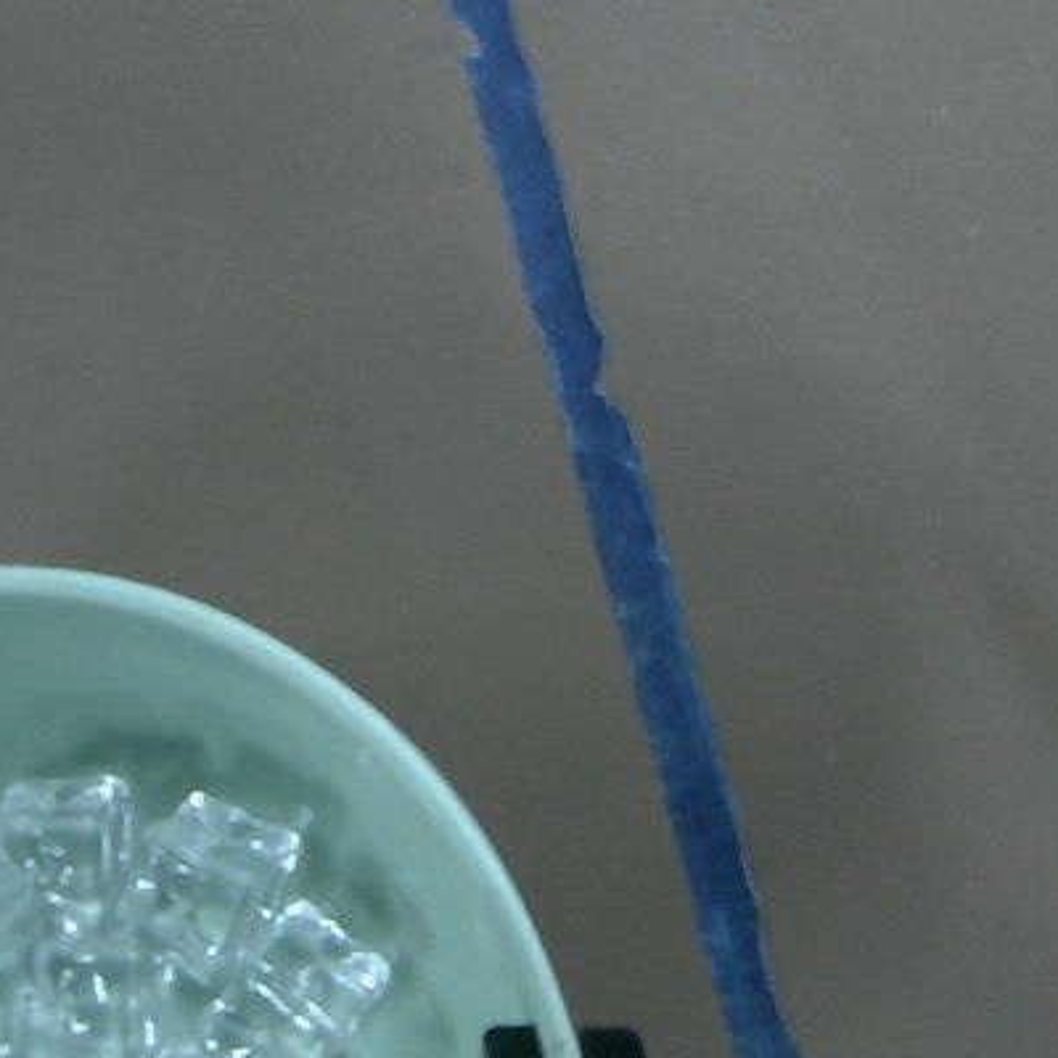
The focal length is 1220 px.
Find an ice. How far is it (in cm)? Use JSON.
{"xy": [54, 839], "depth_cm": 17.8}
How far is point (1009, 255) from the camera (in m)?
0.185
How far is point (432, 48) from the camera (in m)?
0.196
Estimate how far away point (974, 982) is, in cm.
17.8
